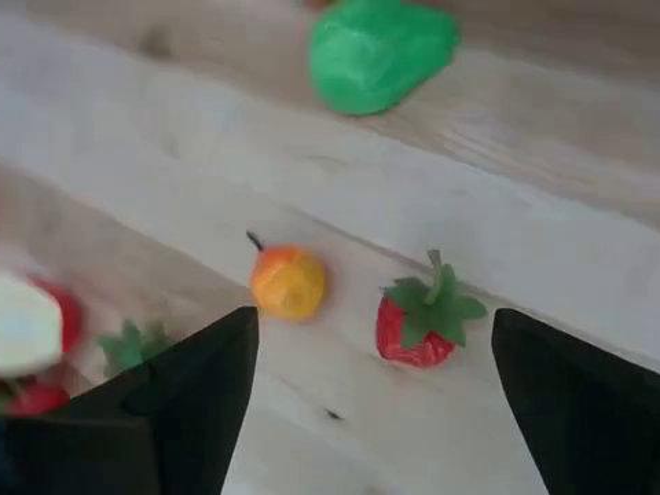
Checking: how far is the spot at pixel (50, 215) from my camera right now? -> 0.267 m
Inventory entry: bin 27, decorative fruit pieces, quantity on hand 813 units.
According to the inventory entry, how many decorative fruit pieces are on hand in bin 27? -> There are 813 units on hand.
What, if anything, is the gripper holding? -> The gripper isn't holding anything.
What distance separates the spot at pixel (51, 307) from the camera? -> 0.235 m
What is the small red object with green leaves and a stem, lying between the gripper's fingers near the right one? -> It is a strawberry, apparently an artificial one.
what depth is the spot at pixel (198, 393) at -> 0.072 m
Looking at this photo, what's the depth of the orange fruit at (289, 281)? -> 0.178 m
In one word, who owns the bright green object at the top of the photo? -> Unknown
